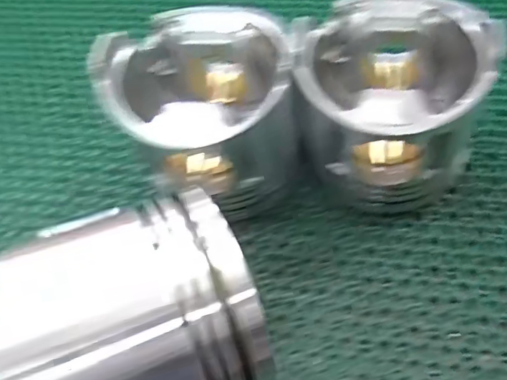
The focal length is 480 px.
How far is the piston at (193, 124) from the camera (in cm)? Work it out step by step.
Edges: (90, 85), (292, 85)
True size ≈ 13.2 cm
Apparent size = 292 - 90 = 202 px
Distance = focal length × true size / apparent size = 480 × 13.2 / 202 = 31.4 cm
